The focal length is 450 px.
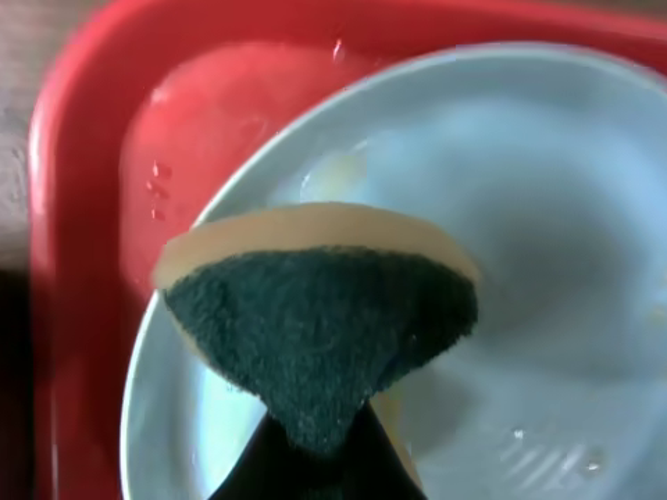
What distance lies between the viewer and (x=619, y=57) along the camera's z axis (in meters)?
0.12

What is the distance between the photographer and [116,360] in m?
0.12

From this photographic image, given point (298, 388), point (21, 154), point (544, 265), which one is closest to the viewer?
point (298, 388)

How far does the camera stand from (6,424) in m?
0.09

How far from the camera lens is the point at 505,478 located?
140 millimetres

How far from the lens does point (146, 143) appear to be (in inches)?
4.35

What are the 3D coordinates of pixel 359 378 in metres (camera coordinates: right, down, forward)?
(0.004, 0.021, 0.072)

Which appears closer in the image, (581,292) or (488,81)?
(488,81)

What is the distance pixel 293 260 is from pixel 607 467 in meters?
0.14

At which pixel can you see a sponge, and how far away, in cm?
(323, 322), 7.1 cm

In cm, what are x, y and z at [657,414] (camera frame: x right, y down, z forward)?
(10.3, 5.3, 14.5)

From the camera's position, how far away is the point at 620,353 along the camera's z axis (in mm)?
141

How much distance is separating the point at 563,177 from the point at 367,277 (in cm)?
8.3

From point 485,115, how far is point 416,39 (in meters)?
0.03

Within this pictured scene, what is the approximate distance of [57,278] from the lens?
9.9 centimetres

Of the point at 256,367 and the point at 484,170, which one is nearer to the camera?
the point at 256,367

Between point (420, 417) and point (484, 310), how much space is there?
3.7 cm

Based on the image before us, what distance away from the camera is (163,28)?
0.10m
